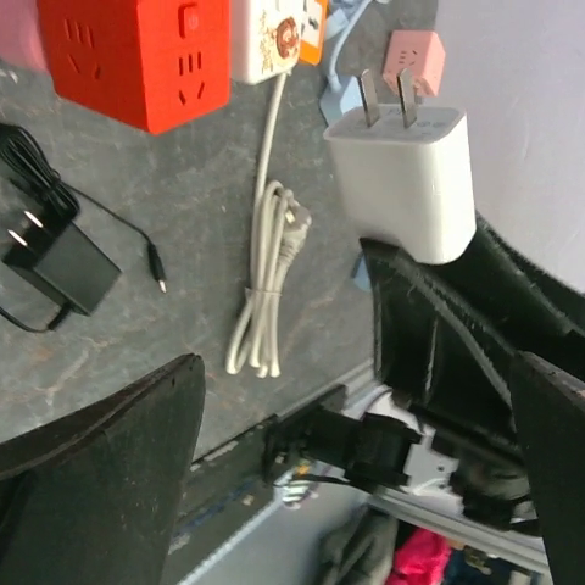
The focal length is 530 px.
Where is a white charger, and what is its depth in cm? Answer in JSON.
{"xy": [397, 145], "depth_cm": 15.2}
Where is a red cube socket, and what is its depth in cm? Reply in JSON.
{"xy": [135, 51], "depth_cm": 21.4}
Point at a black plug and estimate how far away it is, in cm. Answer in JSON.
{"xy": [54, 256], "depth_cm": 27.5}
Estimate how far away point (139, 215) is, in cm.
35.4
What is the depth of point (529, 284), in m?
0.199
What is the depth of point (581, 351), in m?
0.209
